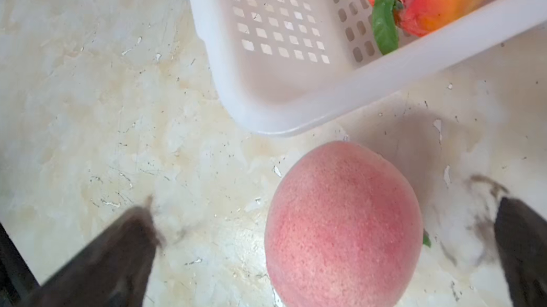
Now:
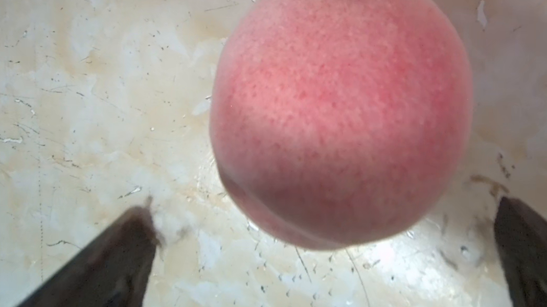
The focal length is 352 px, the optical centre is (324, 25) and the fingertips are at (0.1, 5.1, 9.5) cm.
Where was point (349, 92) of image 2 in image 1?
[341, 238]
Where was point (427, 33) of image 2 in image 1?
[389, 206]
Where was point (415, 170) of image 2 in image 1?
[372, 287]
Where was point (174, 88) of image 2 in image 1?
[234, 187]
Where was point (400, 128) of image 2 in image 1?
[366, 262]
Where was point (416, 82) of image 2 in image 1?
[377, 237]
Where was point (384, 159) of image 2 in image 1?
[355, 278]
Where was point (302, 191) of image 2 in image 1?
[313, 289]
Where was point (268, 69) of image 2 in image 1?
[302, 217]
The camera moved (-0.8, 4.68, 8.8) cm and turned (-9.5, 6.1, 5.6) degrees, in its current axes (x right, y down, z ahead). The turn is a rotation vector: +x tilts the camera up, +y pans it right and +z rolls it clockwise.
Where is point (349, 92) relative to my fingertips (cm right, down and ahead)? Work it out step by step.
Same point in image 1: (341, 238)
Lens distortion: small, but non-square pixels can throw off triangulation
Depth ≈ 8.0 cm
Right of the camera = (x - centre x) * depth / focal length = (349 - 324) * 8.0 / 352 = 0.6 cm
Down from the camera = (y - centre y) * depth / focal length = (92 - 25) * 8.0 / 352 = 1.5 cm
Offset = (right, down, depth) - fingertips = (0.6, 1.5, 8.0) - (0.1, 5.1, 9.5) = (0.5, -3.6, -1.5) cm
Between the fingers? no
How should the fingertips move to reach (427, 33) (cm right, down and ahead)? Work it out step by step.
Same point in image 1: (389, 206)
Lens distortion: small, but non-square pixels can throw off triangulation
Depth ≈ 9.1 cm
Right of the camera = (x - centre x) * depth / focal length = (427 - 324) * 9.1 / 352 = 2.7 cm
Down from the camera = (y - centre y) * depth / focal length = (33 - 25) * 9.1 / 352 = 0.2 cm
Offset = (right, down, depth) - fingertips = (2.7, 0.2, 9.1) - (0.1, 5.1, 9.5) = (2.6, -4.9, -0.4) cm
Between the fingers? no
